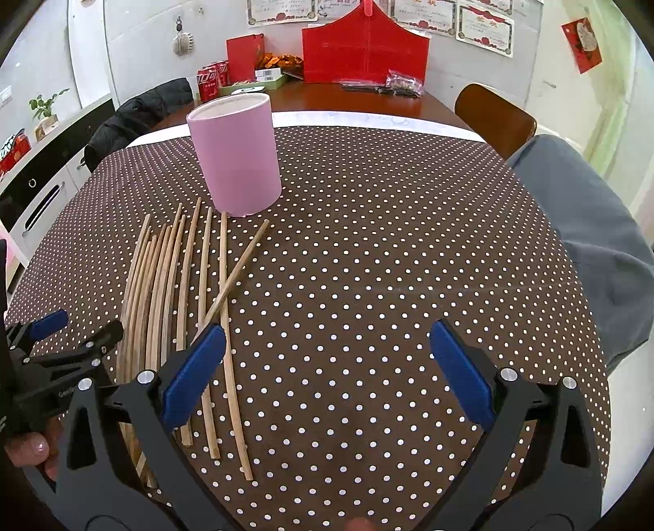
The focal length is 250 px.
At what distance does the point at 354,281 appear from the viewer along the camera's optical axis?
197mm

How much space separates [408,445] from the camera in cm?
11.5

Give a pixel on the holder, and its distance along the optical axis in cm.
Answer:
(237, 159), 20.3 cm

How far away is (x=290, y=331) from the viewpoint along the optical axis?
0.17 metres

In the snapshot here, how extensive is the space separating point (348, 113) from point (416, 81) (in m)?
0.43

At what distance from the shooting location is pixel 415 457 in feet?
0.35

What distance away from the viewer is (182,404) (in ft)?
0.21

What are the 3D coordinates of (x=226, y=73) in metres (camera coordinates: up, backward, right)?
(0.647, -0.688, -0.369)

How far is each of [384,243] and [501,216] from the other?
165mm

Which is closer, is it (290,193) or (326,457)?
(326,457)

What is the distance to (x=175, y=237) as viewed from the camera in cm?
22.6

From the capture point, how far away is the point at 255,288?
19.3cm

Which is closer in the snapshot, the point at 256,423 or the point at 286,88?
the point at 256,423

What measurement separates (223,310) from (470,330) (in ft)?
0.62

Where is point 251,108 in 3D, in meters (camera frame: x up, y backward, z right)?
(0.119, -0.177, -0.064)

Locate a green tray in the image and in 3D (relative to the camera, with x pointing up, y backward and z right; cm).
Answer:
(262, 86), at (51.1, -63.6, -20.3)

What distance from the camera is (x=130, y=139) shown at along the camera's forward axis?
0.51m

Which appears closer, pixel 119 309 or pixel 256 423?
pixel 256 423

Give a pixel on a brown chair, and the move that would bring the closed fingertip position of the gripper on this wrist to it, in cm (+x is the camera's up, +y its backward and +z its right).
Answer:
(495,119), offset (45.4, -44.9, 52.0)

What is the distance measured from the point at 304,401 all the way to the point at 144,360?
12.8cm
